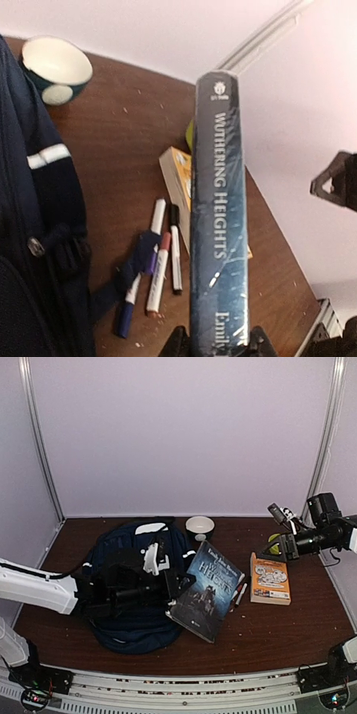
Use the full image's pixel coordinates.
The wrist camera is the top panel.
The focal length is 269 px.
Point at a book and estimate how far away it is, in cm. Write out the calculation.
Location: (220, 200)
Endpoints: (191, 227), (247, 225)
Apparent size = √((247 − 191)² + (227 − 225)²) = 56 px
Physical size ≈ 1.8 cm
Distance from the camera = focal length × physical size / apparent size = 269 × 1.8 / 56 = 8.6 cm
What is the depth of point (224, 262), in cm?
8.2
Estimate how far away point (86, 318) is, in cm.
19.4
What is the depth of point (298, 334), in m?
0.484
